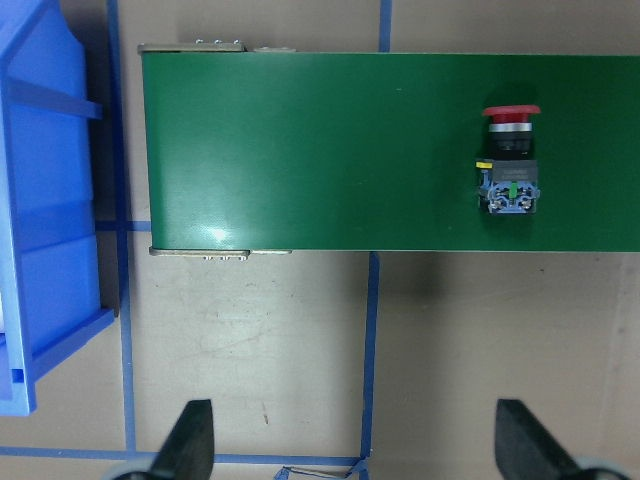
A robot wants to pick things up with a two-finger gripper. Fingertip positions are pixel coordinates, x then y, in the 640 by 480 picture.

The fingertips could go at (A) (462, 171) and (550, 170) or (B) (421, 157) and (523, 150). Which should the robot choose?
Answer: A

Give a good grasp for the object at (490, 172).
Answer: [[465, 162], [546, 176]]

